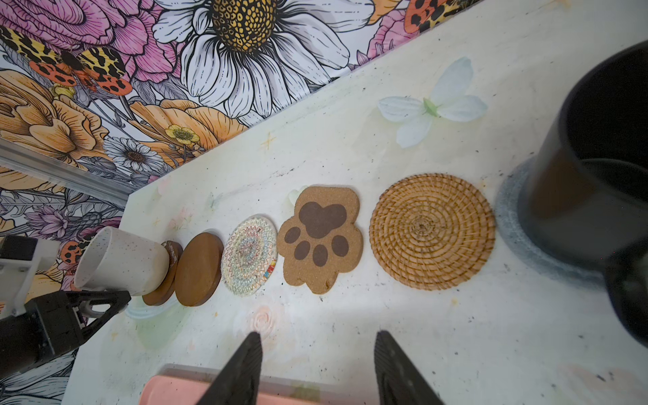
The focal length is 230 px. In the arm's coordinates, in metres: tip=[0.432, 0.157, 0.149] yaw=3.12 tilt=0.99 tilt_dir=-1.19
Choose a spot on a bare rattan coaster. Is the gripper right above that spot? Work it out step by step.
Bare rattan coaster: at (433, 221)
Where the gripper would land: (395, 330)
Offset right in the image ≈ 0.049 m
Offset up in the image ≈ 0.087 m
Image right, in the arm's axes = (cos(yaw), sin(yaw)) = (cos(3.12), sin(3.12)) = (-1.000, 0.022)
Image up, in the arm's axes = (-sin(yaw), cos(yaw)) = (-0.022, -1.000)
Move = offset right × image right + offset up × image up = 0.049 × (-1.000, 0.022) + 0.087 × (-0.022, -1.000) = (-0.051, -0.086) m
Target = tip + move = (0.432, 0.157) + (-0.051, -0.086) = (0.381, 0.071) m
Distance to move = √((-0.051)² + (-0.086)²) = 0.100 m
Lined up (within 0.02 m)? 0.100 ≥ 0.02, so no
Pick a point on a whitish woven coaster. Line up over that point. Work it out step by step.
Whitish woven coaster: at (248, 262)
Where the gripper would land: (395, 330)
Offset right in the image ≈ -0.186 m
Offset up in the image ≈ 0.078 m
Image right, in the arm's axes = (cos(yaw), sin(yaw)) = (cos(3.12), sin(3.12)) = (-1.000, 0.022)
Image up, in the arm's axes = (-sin(yaw), cos(yaw)) = (-0.022, -1.000)
Move = offset right × image right + offset up × image up = -0.186 × (-1.000, 0.022) + 0.078 × (-0.022, -1.000) = (0.184, -0.082) m
Target = tip + move = (0.432, 0.157) + (0.184, -0.082) = (0.616, 0.075) m
Distance to move = √(0.184² + (-0.082)²) = 0.201 m
Lined up before the move (within 0.02 m)? 0.201 ≥ 0.02, so no
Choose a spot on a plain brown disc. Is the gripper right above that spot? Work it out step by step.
Plain brown disc: at (199, 266)
Where the gripper would land: (395, 330)
Offset right in the image ≈ -0.289 m
Offset up in the image ≈ 0.083 m
Image right, in the arm's axes = (cos(yaw), sin(yaw)) = (cos(3.12), sin(3.12)) = (-1.000, 0.022)
Image up, in the arm's axes = (-sin(yaw), cos(yaw)) = (-0.022, -1.000)
Move = offset right × image right + offset up × image up = -0.289 × (-1.000, 0.022) + 0.083 × (-0.022, -1.000) = (0.287, -0.089) m
Target = tip + move = (0.432, 0.157) + (0.287, -0.089) = (0.719, 0.068) m
Distance to move = √(0.287² + (-0.089)²) = 0.300 m
Lined up (within 0.02 m)? 0.300 ≥ 0.02, so no
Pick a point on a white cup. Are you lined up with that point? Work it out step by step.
White cup: at (125, 262)
Where the gripper would land: (395, 330)
Offset right in the image ≈ -0.361 m
Offset up in the image ≈ 0.084 m
Image right, in the arm's axes = (cos(yaw), sin(yaw)) = (cos(3.12), sin(3.12)) = (-1.000, 0.022)
Image up, in the arm's axes = (-sin(yaw), cos(yaw)) = (-0.022, -1.000)
Move = offset right × image right + offset up × image up = -0.361 × (-1.000, 0.022) + 0.084 × (-0.022, -1.000) = (0.359, -0.092) m
Target = tip + move = (0.432, 0.157) + (0.359, -0.092) = (0.791, 0.065) m
Distance to move = √(0.359² + (-0.092)²) = 0.371 m
Lined up (within 0.02 m)? 0.371 ≥ 0.02, so no
